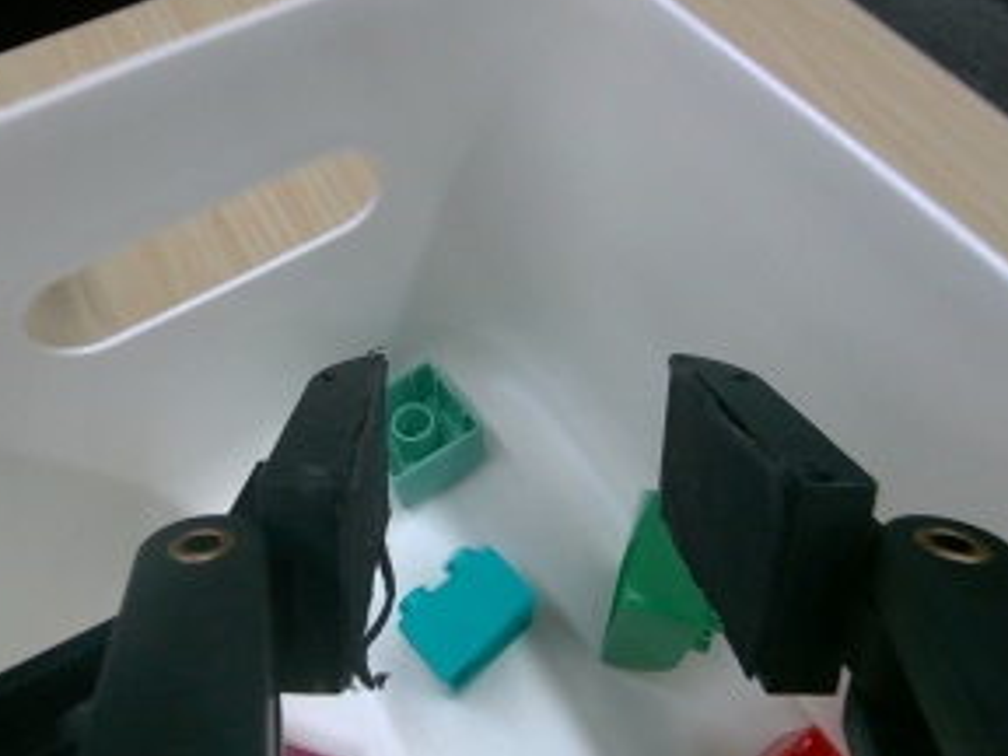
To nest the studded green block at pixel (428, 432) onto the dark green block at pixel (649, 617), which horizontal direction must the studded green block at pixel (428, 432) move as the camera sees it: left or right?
right
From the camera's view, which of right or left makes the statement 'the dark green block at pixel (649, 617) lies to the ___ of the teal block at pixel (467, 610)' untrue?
left
